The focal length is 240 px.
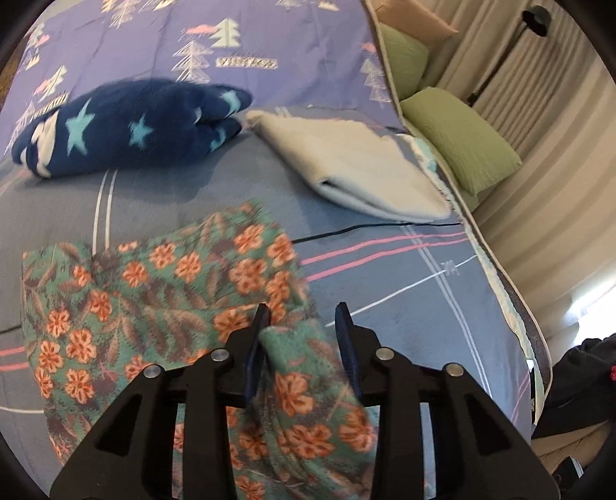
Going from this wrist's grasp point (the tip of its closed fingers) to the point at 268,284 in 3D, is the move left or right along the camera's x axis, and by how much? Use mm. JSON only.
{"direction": "left", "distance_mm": 23}

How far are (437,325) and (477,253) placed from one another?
314 mm

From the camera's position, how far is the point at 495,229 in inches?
32.32

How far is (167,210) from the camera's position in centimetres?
17.3

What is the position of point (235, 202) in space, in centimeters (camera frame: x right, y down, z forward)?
(-6.1, -4.1, 19.7)

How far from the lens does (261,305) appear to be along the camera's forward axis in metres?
0.115

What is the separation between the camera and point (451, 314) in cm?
21.4

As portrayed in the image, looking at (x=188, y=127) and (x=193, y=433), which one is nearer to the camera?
(x=193, y=433)

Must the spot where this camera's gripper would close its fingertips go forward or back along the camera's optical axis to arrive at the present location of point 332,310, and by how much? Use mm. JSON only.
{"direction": "forward", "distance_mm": 39}

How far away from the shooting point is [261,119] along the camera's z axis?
0.974ft

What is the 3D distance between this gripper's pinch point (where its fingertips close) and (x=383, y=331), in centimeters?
7.9

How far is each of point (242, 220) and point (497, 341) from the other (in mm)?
384

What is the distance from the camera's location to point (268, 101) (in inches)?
19.25

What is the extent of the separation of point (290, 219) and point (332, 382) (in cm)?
14.7

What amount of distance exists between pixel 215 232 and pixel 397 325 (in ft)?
0.526

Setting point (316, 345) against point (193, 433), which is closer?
point (193, 433)

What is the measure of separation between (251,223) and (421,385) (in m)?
0.144

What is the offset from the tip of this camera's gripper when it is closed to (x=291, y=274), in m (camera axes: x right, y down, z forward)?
(-0.009, -0.020, 0.014)

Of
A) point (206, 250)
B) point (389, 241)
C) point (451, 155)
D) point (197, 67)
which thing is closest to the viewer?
point (206, 250)

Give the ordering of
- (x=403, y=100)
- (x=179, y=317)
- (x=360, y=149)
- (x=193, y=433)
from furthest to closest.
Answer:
(x=403, y=100), (x=360, y=149), (x=179, y=317), (x=193, y=433)

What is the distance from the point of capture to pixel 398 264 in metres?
0.217

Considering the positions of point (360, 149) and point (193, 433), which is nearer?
point (193, 433)

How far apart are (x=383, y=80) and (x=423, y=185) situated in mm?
665

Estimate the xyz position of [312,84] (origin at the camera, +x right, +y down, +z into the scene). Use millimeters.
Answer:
(19, -462, 543)

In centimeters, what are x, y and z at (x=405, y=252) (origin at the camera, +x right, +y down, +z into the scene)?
(10.3, 0.3, 23.1)

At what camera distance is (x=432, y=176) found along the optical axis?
47.9 centimetres

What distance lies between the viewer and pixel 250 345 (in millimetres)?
84
